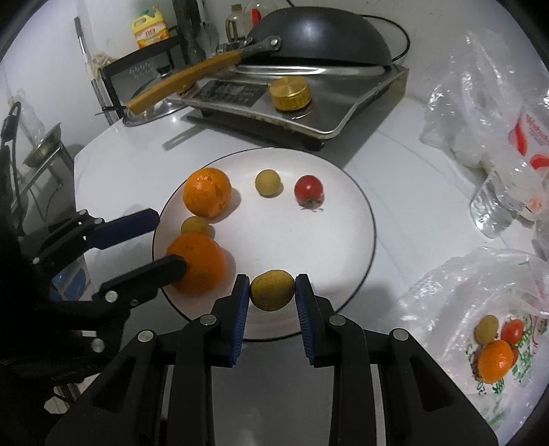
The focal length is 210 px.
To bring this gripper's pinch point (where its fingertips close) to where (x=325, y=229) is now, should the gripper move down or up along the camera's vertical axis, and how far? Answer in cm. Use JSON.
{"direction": "up", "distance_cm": 3.2}

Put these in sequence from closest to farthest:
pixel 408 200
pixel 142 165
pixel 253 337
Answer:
pixel 253 337 < pixel 408 200 < pixel 142 165

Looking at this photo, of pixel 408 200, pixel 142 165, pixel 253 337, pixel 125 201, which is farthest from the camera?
pixel 142 165

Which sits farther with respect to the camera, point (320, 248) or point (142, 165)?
point (142, 165)

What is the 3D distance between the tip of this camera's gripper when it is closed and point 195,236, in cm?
6.1

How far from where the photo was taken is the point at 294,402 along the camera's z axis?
0.341 feet

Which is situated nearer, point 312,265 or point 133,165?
point 312,265

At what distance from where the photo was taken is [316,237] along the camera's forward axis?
0.561ft

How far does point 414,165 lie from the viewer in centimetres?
22.3

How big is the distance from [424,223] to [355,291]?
12.5cm

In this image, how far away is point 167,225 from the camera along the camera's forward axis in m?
0.169

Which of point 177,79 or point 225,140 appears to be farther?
point 225,140

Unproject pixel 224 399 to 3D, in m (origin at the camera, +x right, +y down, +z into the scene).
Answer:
(-0.033, 0.123, 0.108)

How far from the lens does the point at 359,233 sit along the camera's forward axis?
14.9 cm

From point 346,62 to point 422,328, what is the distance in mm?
338

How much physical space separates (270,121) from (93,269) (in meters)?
0.261

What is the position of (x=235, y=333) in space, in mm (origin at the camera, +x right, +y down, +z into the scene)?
(-14, 43, 74)

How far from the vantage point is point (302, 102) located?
17.1 cm

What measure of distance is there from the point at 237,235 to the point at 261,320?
7.7 centimetres

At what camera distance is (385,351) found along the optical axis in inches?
2.40

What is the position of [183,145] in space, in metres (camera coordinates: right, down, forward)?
(-0.137, -0.122, 0.294)

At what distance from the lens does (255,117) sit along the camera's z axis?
0.203 metres

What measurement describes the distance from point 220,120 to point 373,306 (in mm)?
334

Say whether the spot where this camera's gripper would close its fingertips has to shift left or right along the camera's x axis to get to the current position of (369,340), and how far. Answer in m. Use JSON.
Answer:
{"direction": "right", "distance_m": 0.038}

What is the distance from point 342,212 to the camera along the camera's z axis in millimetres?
170

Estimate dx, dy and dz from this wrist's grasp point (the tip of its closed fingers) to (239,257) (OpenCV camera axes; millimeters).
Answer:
(-27, -10, 39)

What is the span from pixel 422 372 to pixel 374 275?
0.113 meters
